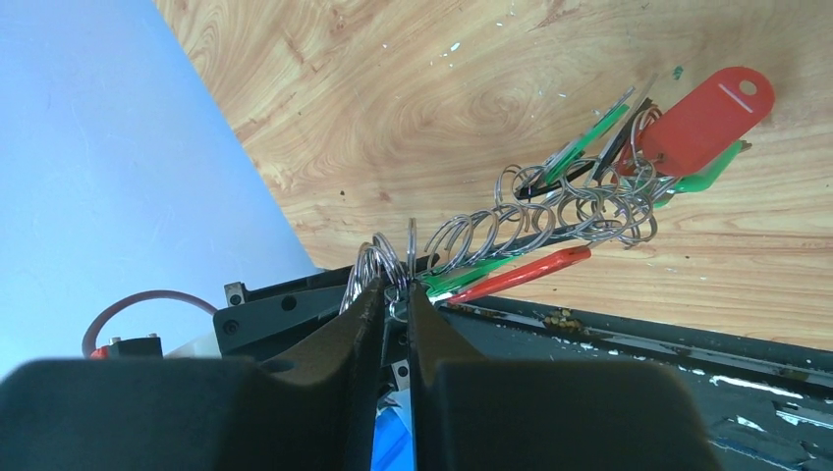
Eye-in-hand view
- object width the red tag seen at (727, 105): 22mm
